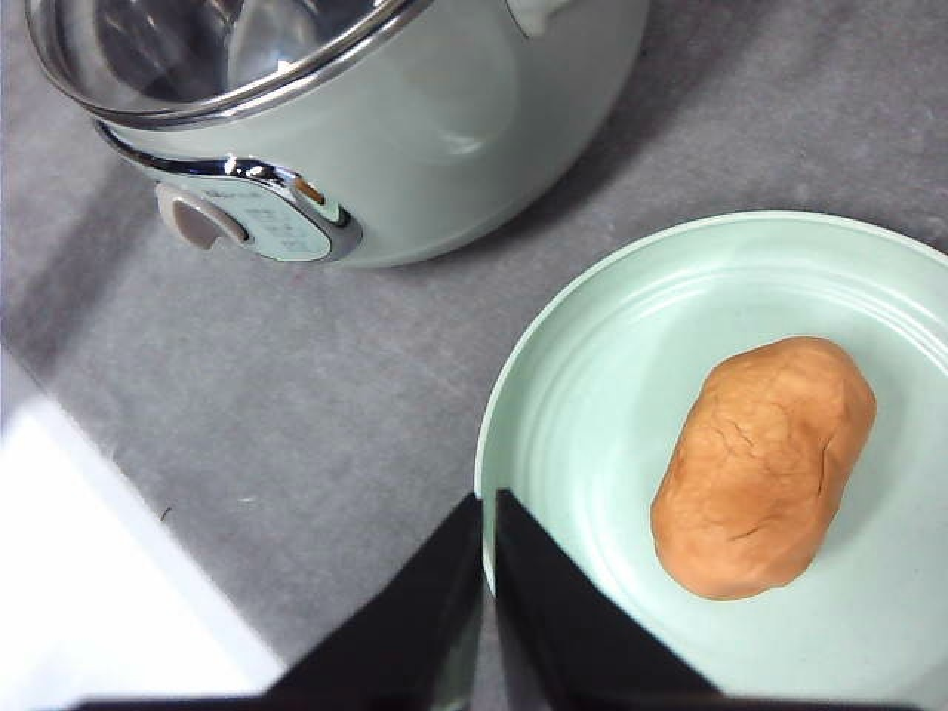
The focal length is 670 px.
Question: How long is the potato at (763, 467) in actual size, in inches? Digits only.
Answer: 3.5

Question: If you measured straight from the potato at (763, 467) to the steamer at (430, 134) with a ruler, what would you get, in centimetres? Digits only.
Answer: 15.5

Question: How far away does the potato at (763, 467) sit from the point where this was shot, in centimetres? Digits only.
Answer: 19.8

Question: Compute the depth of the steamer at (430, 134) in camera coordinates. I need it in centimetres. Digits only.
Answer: 23.7

